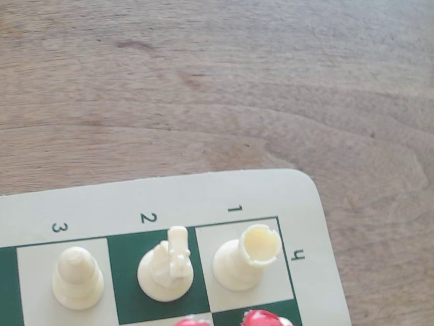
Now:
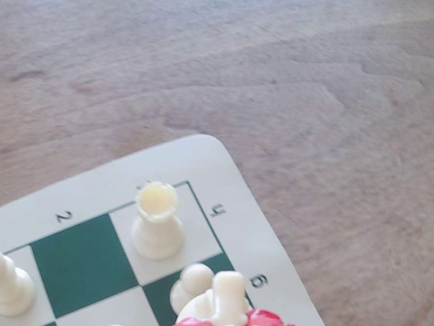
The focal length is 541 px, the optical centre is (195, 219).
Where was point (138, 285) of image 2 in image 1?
[209, 312]
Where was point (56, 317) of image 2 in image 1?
[120, 322]
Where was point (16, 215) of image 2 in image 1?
[97, 201]
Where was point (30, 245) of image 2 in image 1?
[107, 238]
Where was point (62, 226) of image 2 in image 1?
[144, 228]
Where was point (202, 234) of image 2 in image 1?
[279, 275]
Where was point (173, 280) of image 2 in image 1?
[243, 314]
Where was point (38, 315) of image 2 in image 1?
[102, 316]
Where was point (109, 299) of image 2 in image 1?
[177, 317]
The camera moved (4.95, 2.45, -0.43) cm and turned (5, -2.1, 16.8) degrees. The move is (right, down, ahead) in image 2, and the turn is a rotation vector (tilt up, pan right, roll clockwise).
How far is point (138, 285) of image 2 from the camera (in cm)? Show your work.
In image 1: (209, 312)
Lens distortion: small
With the camera's turn undone = (209, 312) rotated by (-5, 2.1, -16.8) degrees = (263, 350)
Parallax in x = 263 - 138 = 125 px
Pixels from centre = 263 - 195 = 68 px
Depth = (focal length * move right - pixels from centre * move ahead) / parallax = (541 * 4.95 - 68 * (-0.43)) / 125 = (2677.95 - (-29.24)) / 125 = 2707.19 / 125 = 21.7 cm
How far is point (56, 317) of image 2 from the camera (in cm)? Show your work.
In image 1: (120, 322)
Lens distortion: too large to triangulate
Depth ≈ 20.9 cm
